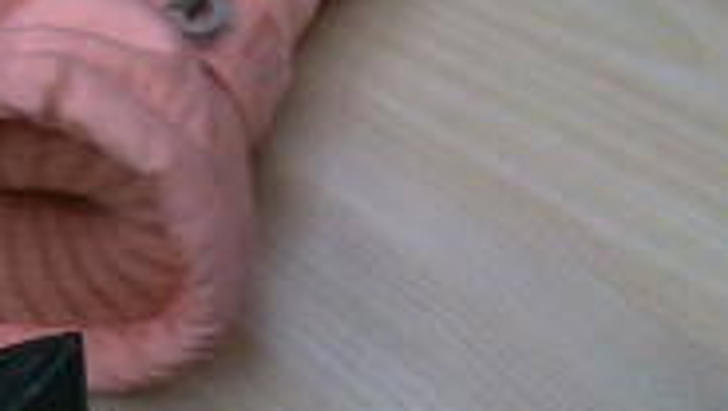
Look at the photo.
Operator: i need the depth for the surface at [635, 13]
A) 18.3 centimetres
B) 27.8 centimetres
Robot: A
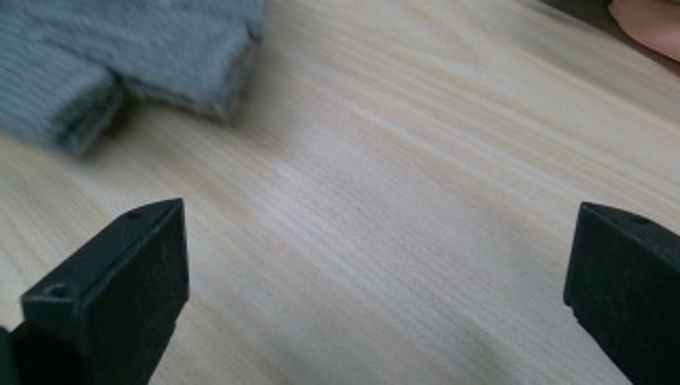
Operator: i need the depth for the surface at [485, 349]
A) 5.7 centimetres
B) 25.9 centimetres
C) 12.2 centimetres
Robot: C
